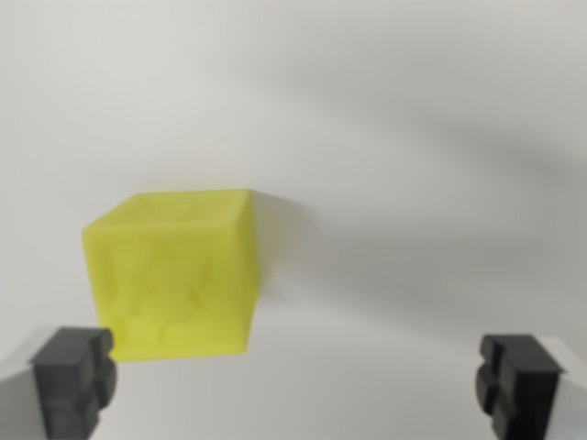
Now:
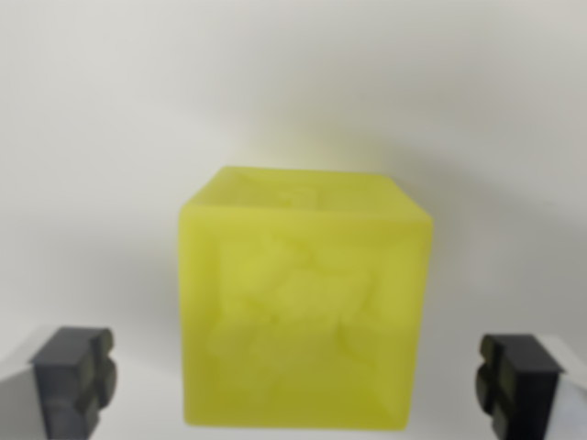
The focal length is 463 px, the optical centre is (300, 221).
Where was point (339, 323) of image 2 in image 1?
[191, 291]
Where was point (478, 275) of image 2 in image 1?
[325, 253]
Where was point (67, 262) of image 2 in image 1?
[35, 271]
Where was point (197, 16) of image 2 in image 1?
[99, 97]
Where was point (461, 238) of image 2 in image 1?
[308, 228]
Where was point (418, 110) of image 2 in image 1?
[261, 143]
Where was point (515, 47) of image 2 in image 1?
[318, 95]
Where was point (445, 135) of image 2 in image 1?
[282, 158]
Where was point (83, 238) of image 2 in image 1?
[44, 253]
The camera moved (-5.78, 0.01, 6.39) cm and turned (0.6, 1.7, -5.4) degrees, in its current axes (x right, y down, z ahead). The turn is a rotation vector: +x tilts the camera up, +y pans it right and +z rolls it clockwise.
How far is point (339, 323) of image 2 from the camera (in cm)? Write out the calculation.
In image 1: (191, 291)
Lens distortion: small
Without the rotation = (191, 291) rotated by (-0.6, -1.7, 5.4) degrees = (170, 285)
Shift in x = 170 − 339 = -169 px
Pixels from centre = 170 − 300 = -130 px
Depth = (focal length × move right − pixels from centre × move ahead) ÷ shift = (463 × (-5.78) − (-130) × 6.39) ÷ (-169) = (-2676.14 − (-830.7)) ÷ (-169) = -1845.44 ÷ (-169) = 10.9 cm
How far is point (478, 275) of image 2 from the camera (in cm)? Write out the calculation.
In image 1: (325, 253)
Lens distortion: small
Without the rotation = (325, 253) rotated by (-0.6, -1.7, 5.4) degrees = (308, 259)
Shift in x = 308 − 478 = -170 px
Pixels from centre = 308 − 300 = 8 px
Depth = (focal length × move right − pixels from centre × move ahead) ÷ shift = (463 × (-5.78) − 8 × 6.39) ÷ (-170) = (-2676.14 − 51.12) ÷ (-170) = -2727.26 ÷ (-170) = 16.0 cm
